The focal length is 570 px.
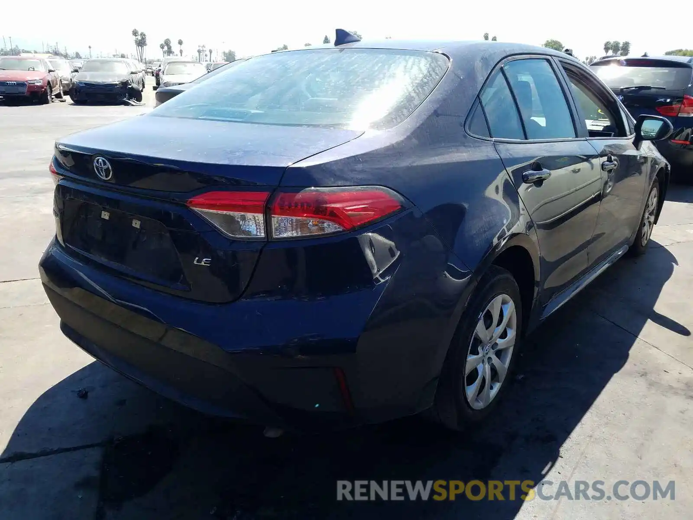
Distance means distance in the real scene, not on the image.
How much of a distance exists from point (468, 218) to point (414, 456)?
1.02m

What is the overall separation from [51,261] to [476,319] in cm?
173

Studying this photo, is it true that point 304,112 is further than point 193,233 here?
Yes

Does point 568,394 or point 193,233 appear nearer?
point 193,233

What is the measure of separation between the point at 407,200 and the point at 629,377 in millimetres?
1918

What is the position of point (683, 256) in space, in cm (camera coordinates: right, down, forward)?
(294, -3, 500)

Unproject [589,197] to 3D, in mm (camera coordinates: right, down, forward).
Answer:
(1309, -337, 3088)

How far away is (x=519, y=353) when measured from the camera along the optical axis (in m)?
3.25

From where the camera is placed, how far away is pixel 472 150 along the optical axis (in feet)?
7.28

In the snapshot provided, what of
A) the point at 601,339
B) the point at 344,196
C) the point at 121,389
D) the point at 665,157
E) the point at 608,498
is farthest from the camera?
the point at 665,157

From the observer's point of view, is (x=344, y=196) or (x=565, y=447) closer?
(x=344, y=196)

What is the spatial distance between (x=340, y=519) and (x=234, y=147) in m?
1.36

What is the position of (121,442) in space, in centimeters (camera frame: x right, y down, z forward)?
(-94, 77, 241)

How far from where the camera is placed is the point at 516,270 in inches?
104

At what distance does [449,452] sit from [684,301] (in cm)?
259

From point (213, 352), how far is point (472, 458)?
4.07 ft

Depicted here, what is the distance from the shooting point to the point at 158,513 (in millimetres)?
2049

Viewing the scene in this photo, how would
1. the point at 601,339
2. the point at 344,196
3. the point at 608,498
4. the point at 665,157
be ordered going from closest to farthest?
the point at 344,196 → the point at 608,498 → the point at 601,339 → the point at 665,157

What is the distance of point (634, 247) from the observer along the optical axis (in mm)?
4742

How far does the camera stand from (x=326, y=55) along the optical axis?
277 cm

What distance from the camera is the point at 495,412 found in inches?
106

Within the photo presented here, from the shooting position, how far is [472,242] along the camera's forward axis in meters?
2.08

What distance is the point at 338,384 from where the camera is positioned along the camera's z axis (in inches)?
70.6
